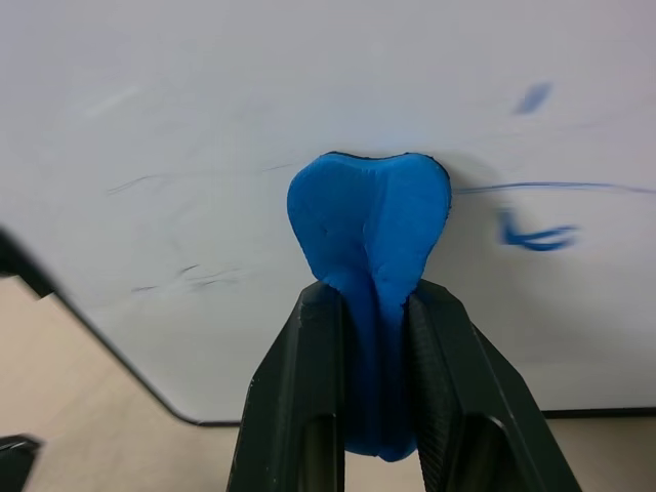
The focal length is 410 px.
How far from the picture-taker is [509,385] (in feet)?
0.207

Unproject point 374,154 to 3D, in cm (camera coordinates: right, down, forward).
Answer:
(1.2, -2.1, 9.4)

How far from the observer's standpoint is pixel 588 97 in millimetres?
78

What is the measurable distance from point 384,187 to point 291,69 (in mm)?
32

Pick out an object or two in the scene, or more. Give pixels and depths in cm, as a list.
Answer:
- eraser (369, 220): 8.6 cm

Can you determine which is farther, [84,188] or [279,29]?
[84,188]

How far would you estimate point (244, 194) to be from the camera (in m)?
0.106

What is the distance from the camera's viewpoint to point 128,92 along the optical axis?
0.092 m

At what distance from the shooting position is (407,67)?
0.081 metres

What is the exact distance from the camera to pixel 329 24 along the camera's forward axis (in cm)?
7.8

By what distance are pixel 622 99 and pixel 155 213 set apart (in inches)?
4.48

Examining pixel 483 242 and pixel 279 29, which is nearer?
pixel 279 29

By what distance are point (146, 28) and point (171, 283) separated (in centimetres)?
7.6

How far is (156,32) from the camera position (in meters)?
0.083

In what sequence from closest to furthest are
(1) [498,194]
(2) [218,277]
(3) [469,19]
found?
1. (3) [469,19]
2. (1) [498,194]
3. (2) [218,277]

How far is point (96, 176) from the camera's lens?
0.358ft

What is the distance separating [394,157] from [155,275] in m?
0.087

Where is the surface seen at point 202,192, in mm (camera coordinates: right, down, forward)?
(-32, -14, 107)
